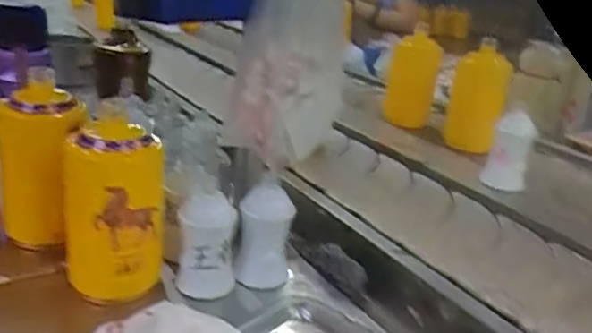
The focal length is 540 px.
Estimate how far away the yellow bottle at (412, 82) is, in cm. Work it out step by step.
Endpoints: (424, 23), (400, 126)
Real span ~ 20.3 cm
Span in the image = sqrt((424 - 400)**2 + (126 - 23)**2) = 106 px
Distance = focal length * real span / span in the image = 540 * 20.3 / 106 = 103.4 cm
